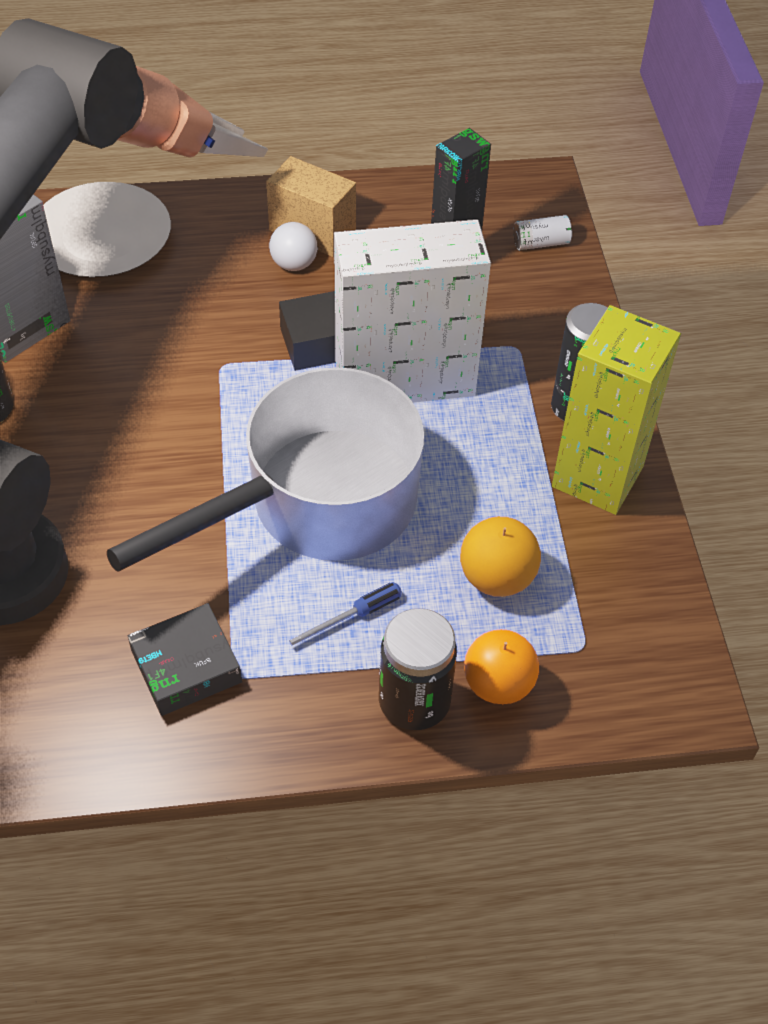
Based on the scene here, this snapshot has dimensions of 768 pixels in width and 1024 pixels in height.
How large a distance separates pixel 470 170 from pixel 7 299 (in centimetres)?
50.5

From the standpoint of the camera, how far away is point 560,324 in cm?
151.5

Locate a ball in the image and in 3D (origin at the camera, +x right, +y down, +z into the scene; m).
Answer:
(293, 246), at (-0.102, -0.299, 1.514)

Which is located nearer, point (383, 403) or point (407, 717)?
point (407, 717)

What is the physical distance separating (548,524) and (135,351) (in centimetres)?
49.3

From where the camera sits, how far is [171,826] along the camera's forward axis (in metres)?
1.84

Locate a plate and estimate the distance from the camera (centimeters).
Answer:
[105,228], 158.6 centimeters

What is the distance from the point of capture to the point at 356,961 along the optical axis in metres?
1.74

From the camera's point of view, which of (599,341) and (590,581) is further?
(590,581)

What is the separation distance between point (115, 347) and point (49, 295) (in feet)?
0.29

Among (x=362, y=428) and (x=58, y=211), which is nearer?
(x=362, y=428)

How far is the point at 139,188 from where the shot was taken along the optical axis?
5.294ft

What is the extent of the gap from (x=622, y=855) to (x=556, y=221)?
85.5 centimetres

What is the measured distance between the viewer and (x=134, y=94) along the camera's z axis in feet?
4.07

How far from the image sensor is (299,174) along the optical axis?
154.3cm

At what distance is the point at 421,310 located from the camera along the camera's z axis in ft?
4.35

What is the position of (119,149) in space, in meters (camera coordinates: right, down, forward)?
(-0.527, -0.722, 2.682)

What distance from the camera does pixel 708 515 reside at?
7.131 feet

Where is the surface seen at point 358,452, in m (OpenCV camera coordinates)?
(-0.026, -0.061, 1.390)
